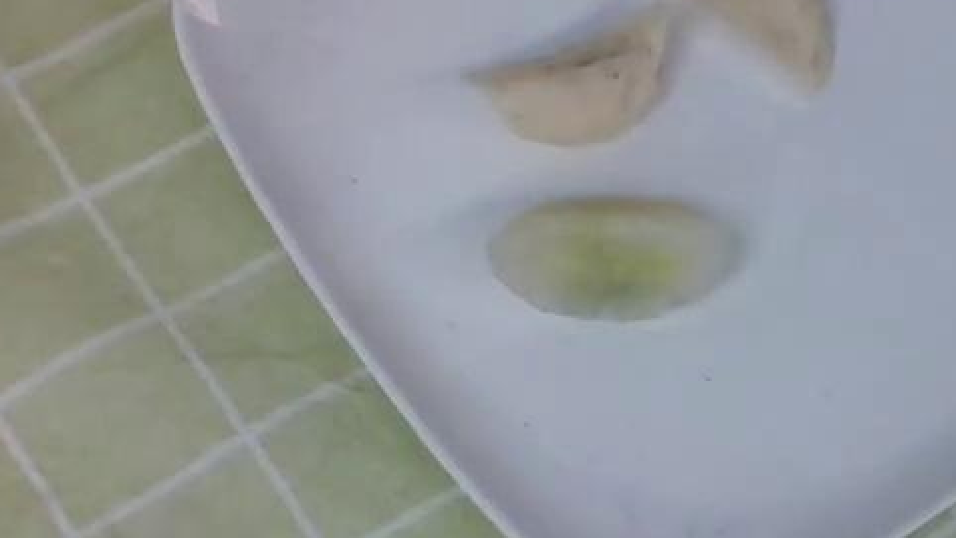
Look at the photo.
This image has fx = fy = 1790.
Any idea how wide the pale green dumpling at [621, 261] is, in cm? Roughly is fine. Format: JSON

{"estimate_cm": 3}

How far is the pale green dumpling at [621, 261] from where the picture was taken, in cm? Roughly is fine. Format: JSON

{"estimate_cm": 46}

